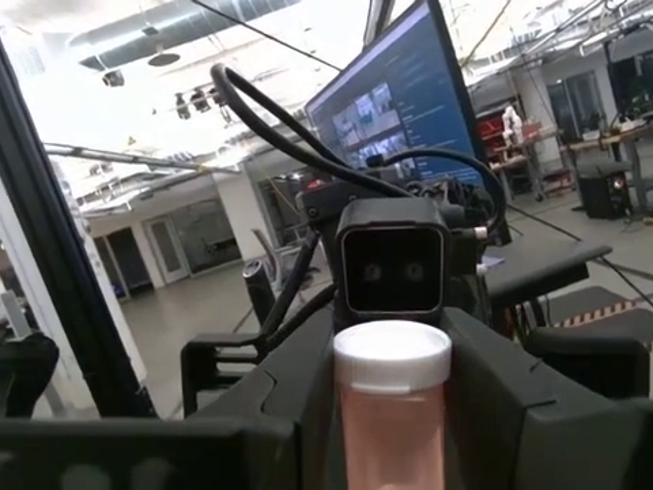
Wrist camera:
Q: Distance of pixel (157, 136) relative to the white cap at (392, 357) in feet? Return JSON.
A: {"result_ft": 16.8}
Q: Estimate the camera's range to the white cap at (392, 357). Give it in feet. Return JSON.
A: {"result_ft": 0.3}
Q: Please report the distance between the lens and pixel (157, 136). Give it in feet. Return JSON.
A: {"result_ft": 15.5}
